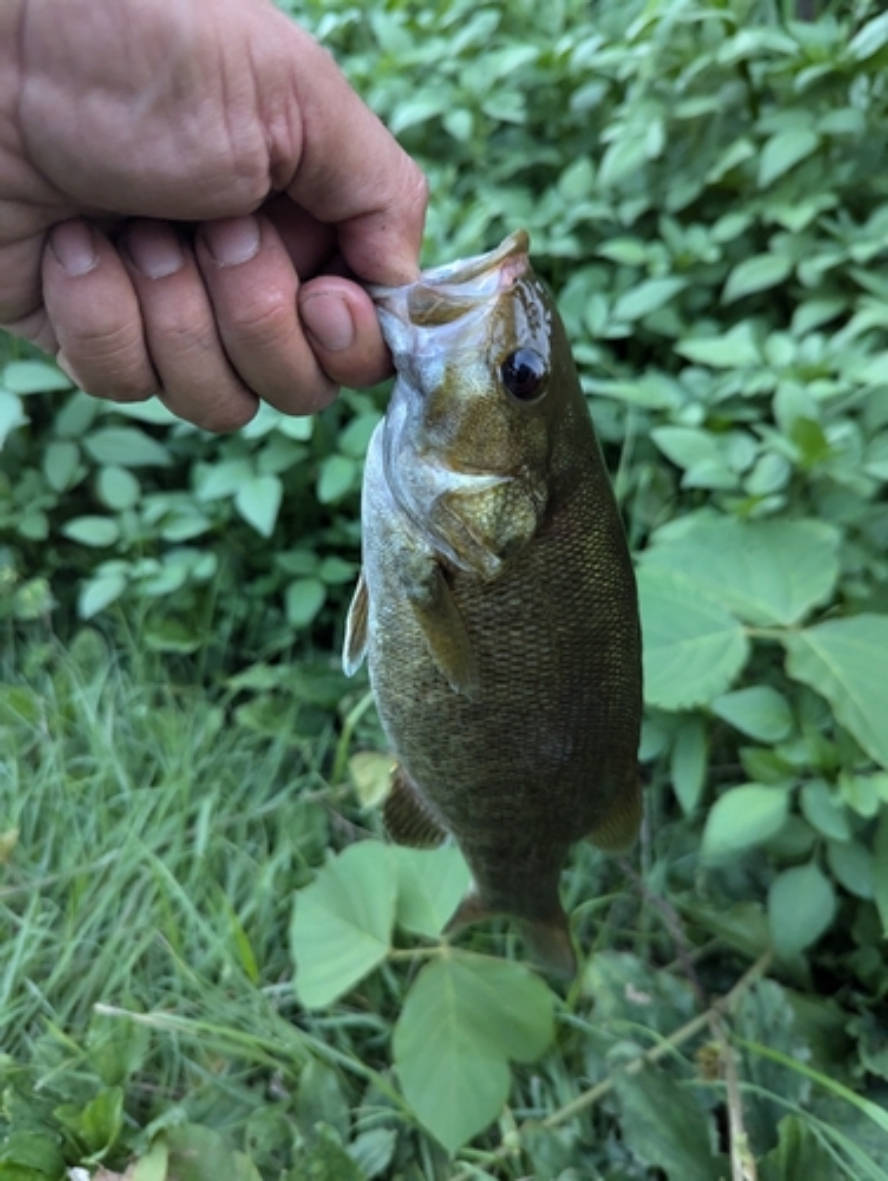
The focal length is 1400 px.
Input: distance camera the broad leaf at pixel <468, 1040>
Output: 22.1 inches
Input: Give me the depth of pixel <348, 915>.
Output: 24.2 inches
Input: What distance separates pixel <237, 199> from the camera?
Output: 18.1 inches
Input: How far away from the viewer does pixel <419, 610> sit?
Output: 18.7 inches
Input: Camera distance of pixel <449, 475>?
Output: 18.2 inches
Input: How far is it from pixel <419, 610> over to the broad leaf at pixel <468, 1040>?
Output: 7.7 inches
